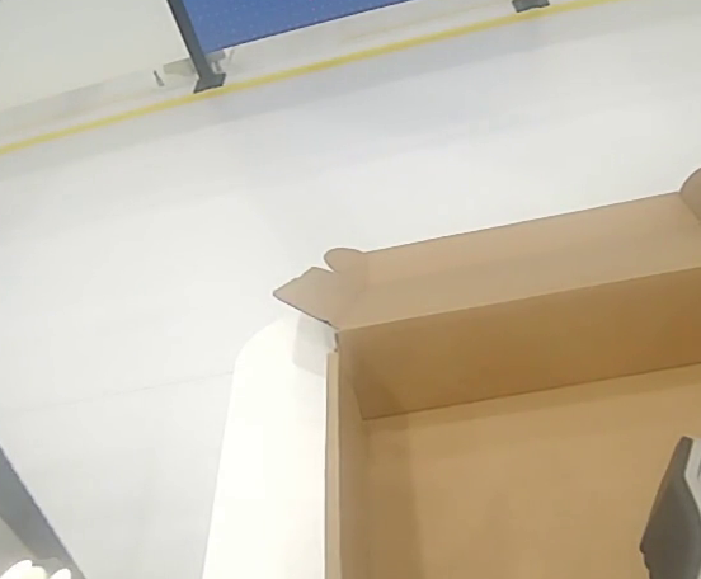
How far from the camera would you say the shallow brown cardboard box seen at [584, 346] is? Answer in inches.
Answer:
The shallow brown cardboard box seen at [584, 346] sits about 14.9 inches away.
Checking: how far is the spot at pixel [462, 229] from my camera right now? Answer in inches.
Answer:
I'd say 70.6 inches.
Find the distance between the shallow brown cardboard box seen at [584, 346] and the spot at pixel [658, 227]. Answer in inches.
Answer:
~8.7 inches
Please tell me the depth of the spot at pixel [52, 282] as seen from the camera. Answer in inches.
Answer:
Close to 84.7 inches.
At what distance from the camera does the spot at pixel [332, 169] appear? Answer in inches.
Answer:
I'd estimate 88.5 inches.
Please tell me the depth of the spot at pixel [648, 296] as seen from the camera. Answer in inches.
Answer:
It's roughly 14.4 inches from the lens.
The spot at pixel [451, 244] vs the spot at pixel [125, 433]: is the first one nearer the camera? (Y/N)
Answer:
Y.
depth of the spot at pixel [658, 227]
Answer in inches.
Answer:
I'd estimate 21.2 inches.
